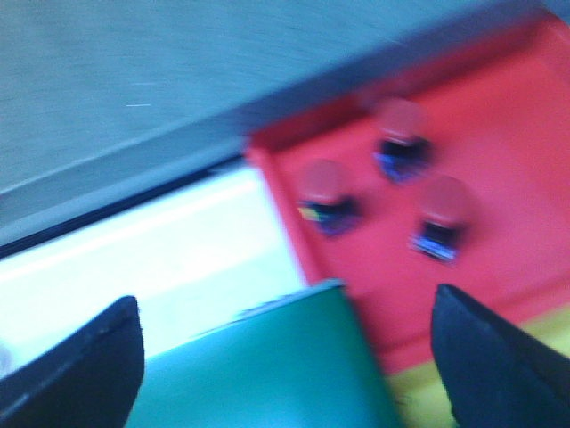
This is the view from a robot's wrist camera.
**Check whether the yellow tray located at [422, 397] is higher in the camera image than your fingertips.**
No.

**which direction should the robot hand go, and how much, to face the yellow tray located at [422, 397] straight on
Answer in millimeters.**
95 mm right and 163 mm down, roughly.

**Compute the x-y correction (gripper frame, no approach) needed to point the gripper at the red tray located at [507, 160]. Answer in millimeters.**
You'd move 195 mm right and 29 mm down.

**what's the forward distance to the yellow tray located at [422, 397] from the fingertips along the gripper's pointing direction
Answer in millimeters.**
It's 141 mm.

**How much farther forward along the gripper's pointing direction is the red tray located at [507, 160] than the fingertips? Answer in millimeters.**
It's 273 mm.

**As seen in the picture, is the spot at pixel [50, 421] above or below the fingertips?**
In the picture, the spot at pixel [50, 421] is below the fingertips.

